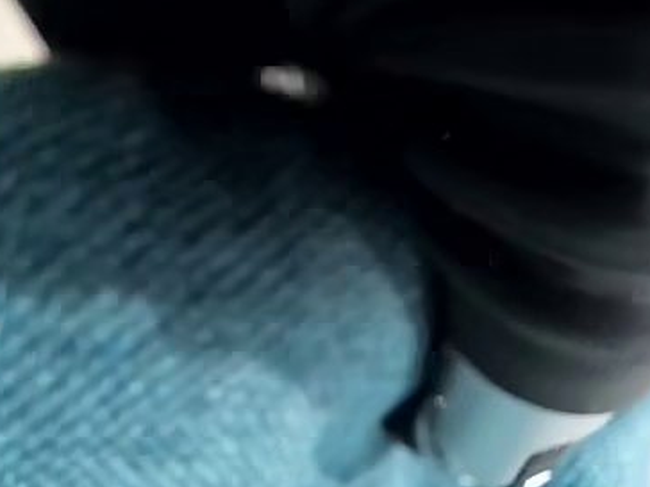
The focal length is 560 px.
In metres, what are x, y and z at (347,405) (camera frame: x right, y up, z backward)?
(0.003, -0.023, -0.077)

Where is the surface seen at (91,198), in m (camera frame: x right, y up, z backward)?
(-0.028, 0.005, -0.068)

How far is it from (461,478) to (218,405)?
42 millimetres

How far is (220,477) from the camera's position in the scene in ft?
0.232

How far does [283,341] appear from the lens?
73mm

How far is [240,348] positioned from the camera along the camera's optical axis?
7.1 cm

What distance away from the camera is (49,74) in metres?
0.071

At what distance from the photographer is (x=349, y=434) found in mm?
78

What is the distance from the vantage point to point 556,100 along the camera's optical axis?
2.32 inches

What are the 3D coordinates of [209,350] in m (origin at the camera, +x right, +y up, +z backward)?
(-0.015, -0.014, -0.070)

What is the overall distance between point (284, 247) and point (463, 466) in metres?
0.044

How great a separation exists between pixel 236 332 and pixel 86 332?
0.060ft

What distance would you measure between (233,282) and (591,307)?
4.4 cm

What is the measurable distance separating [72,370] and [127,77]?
0.037m

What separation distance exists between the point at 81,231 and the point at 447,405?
2.15 inches

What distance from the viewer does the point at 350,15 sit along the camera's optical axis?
0.068m

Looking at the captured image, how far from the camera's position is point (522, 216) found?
6.5 cm

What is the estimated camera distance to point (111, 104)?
2.80 inches
